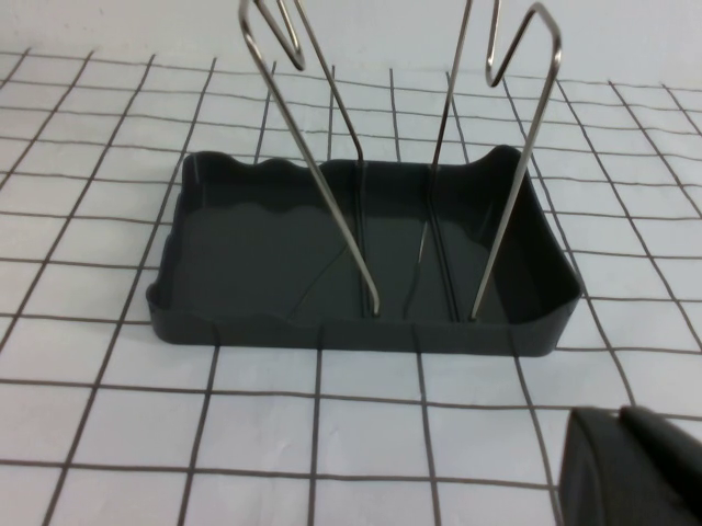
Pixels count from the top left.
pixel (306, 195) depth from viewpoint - 0.421 m
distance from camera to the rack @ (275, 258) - 0.376 m
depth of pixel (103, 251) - 0.368 m
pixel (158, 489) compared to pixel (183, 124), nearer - pixel (158, 489)
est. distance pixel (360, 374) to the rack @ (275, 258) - 0.094 m
